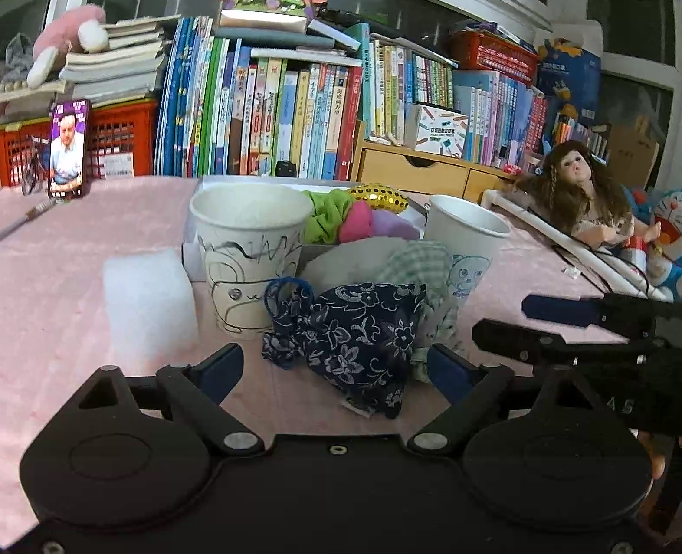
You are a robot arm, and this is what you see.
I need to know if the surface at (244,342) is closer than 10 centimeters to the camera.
Nope
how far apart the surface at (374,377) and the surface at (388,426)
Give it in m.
0.034
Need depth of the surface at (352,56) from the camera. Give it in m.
0.513
